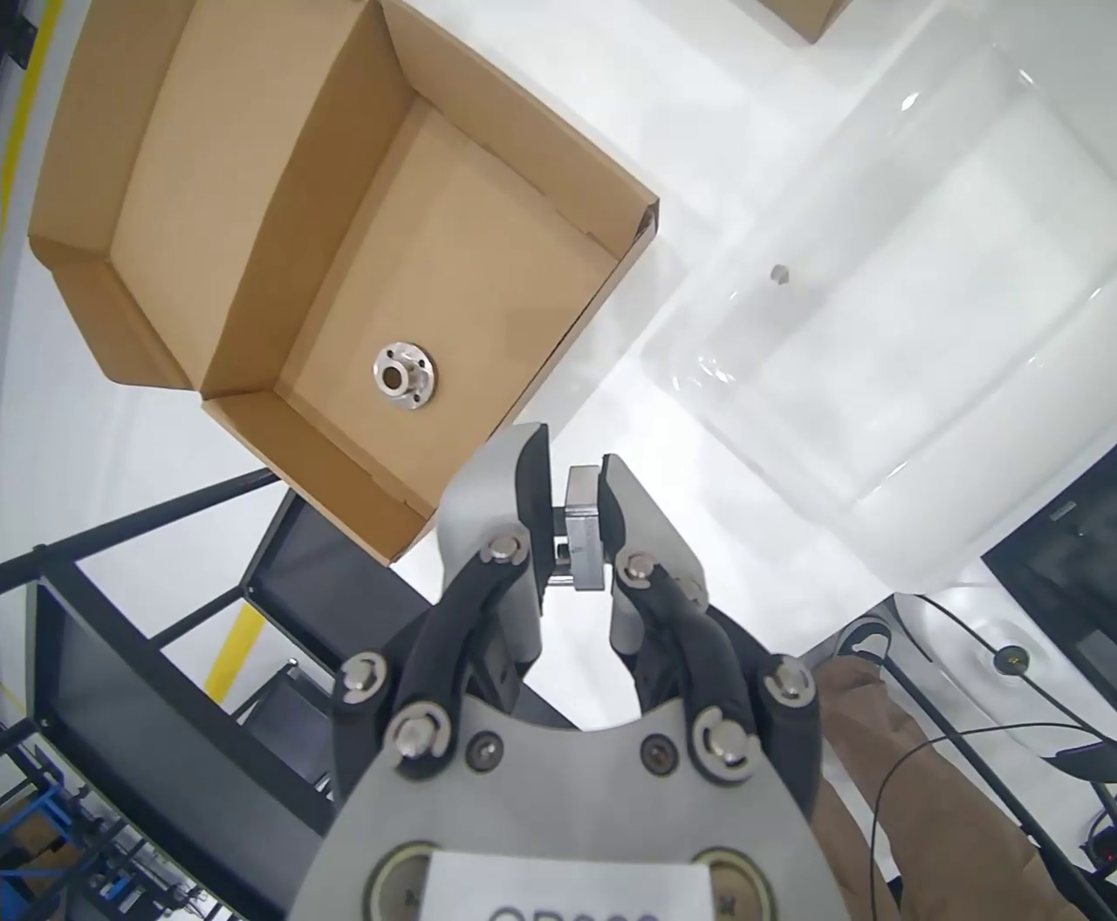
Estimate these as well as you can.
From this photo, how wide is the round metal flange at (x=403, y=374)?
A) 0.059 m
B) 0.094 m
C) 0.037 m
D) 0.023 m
A

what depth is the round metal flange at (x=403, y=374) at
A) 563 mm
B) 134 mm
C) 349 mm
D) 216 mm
C

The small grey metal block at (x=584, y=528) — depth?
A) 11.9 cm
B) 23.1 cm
A

